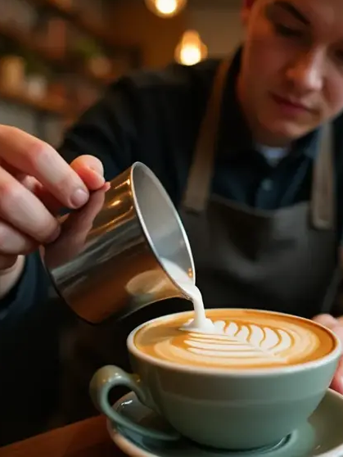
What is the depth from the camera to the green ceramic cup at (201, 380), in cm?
45.1
